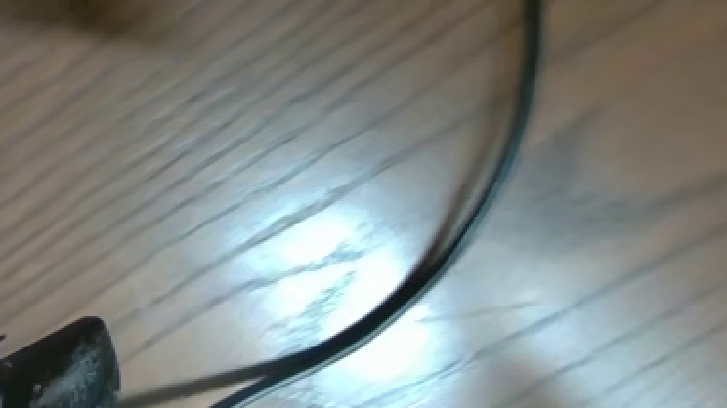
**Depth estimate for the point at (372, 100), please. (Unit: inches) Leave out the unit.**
6.3

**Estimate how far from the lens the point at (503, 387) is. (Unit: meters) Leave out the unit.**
0.200

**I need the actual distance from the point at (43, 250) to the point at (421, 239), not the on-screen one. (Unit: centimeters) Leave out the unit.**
9.7

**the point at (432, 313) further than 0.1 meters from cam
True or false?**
true

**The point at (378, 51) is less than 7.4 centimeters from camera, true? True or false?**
false

